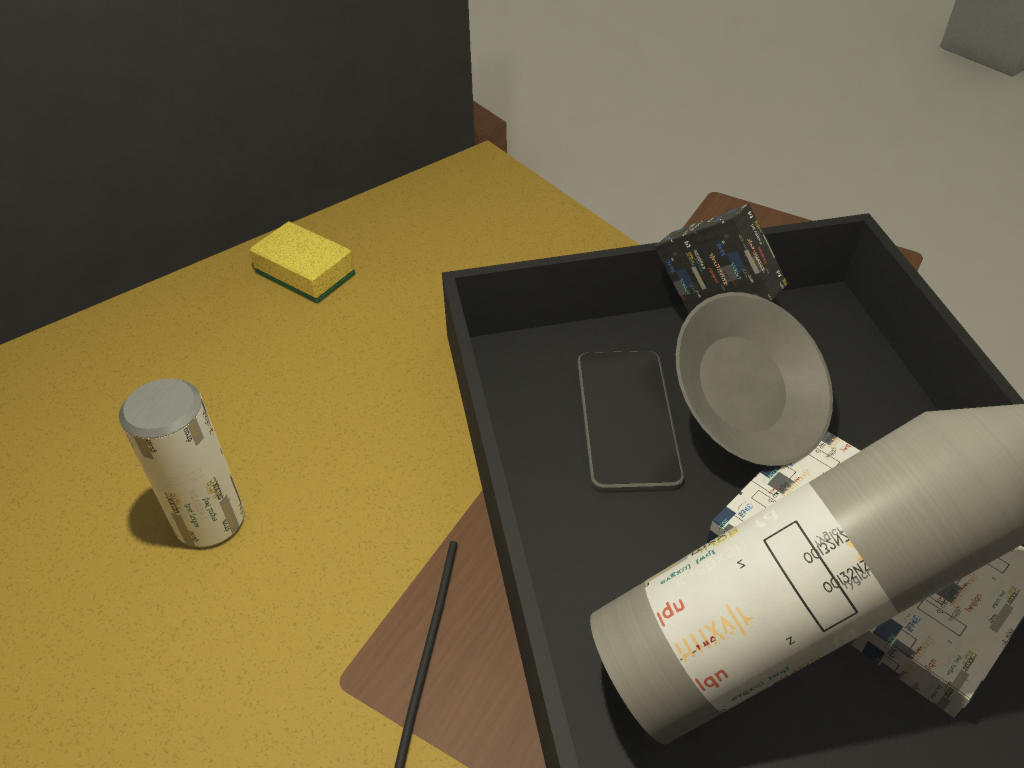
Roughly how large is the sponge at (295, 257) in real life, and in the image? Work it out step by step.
Actual size ≈ 9.3 cm
Edges: (261, 240), (344, 282)
Size in pixels = sqrt((344 - 261)^2 + (282 - 240)^2) = 93 px
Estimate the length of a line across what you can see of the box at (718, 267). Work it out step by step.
Actual size ≈ 8.6 cm
Edges: (676, 288), (767, 244)
Size in pixels = sqrt((767 - 676)^2 + (288 - 244)^2) = 101 px
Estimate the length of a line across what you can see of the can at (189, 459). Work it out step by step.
Actual size ≈ 5.1 cm
Edges: (149, 480), (219, 445)
Size in pixels = sqrt((219 - 149)^2 + (480 - 445)^2) = 78 px
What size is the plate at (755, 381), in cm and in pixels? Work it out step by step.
Actual size ≈ 14.2 cm
Edges: (709, 298), (798, 459)
Size in pixels = sqrt((798 - 709)^2 + (459 - 298)^2) = 184 px
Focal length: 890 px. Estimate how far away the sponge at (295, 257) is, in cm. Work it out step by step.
Depth = focal length * actual size / size in pixels = 890 * 9.3 / 93 = 89.0 cm
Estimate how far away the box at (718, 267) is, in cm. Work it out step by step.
Depth = focal length * actual size / size in pixels = 890 * 8.6 / 101 = 75.8 cm
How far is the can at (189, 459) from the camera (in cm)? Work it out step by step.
Depth = focal length * actual size / size in pixels = 890 * 5.1 / 78 = 58.2 cm
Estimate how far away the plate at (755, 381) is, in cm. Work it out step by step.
Depth = focal length * actual size / size in pixels = 890 * 14.2 / 184 = 68.7 cm
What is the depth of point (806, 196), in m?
2.423
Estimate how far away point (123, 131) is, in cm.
83.1
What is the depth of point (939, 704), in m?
0.574
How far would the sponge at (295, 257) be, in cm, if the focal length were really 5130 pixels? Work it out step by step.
Depth = focal length * actual size / size in pixels = 5130 * 9.3 / 93 = 513.0 cm
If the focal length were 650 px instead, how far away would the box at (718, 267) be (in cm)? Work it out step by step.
Depth = focal length * actual size / size in pixels = 650 * 8.6 / 101 = 55.3 cm
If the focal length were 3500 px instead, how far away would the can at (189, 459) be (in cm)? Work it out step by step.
Depth = focal length * actual size / size in pixels = 3500 * 5.1 / 78 = 228.8 cm
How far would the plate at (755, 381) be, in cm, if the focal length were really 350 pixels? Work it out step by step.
Depth = focal length * actual size / size in pixels = 350 * 14.2 / 184 = 27.0 cm
